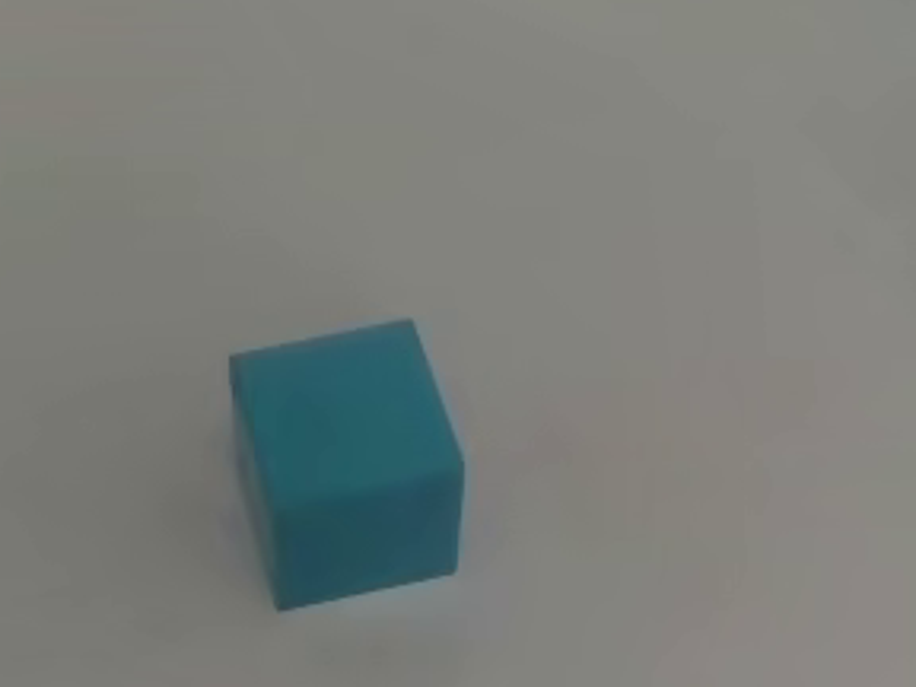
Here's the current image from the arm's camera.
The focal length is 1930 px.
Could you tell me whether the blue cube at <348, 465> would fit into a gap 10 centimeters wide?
yes
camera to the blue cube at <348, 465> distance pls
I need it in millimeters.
383 millimeters
